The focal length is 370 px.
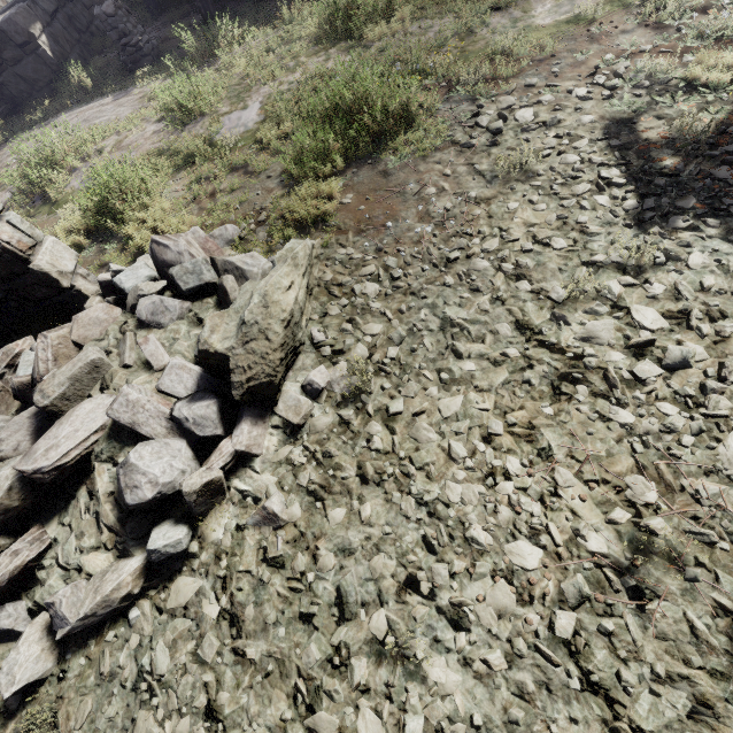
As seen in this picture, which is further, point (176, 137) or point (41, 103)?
point (41, 103)

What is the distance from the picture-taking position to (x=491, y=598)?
2.51 meters

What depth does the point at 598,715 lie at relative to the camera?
2.17 metres

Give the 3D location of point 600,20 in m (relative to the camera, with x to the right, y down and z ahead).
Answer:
(3.36, -4.98, 5.29)

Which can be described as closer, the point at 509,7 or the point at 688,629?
the point at 688,629

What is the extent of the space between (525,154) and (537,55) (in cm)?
240

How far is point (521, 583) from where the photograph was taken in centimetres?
253

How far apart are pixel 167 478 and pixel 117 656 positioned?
152cm

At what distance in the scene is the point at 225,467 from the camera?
3.18 metres

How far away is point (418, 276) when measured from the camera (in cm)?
394

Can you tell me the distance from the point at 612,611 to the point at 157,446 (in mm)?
3589

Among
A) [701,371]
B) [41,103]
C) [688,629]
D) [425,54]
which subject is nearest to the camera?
[688,629]

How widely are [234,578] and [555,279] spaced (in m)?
3.90

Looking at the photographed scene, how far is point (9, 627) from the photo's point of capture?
10.6 feet

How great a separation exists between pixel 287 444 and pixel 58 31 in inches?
572

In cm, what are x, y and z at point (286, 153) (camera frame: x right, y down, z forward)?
(-118, -315, 543)

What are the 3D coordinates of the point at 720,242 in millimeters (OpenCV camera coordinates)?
(3126, -1090, 3245)

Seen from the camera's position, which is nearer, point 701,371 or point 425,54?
point 701,371

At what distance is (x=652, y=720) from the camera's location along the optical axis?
2100 millimetres

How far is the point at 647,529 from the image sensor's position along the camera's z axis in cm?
246

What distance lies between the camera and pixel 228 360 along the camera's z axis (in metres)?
3.11

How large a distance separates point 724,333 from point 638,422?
1001 millimetres

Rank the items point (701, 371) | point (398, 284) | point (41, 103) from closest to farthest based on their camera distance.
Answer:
point (701, 371) < point (398, 284) < point (41, 103)
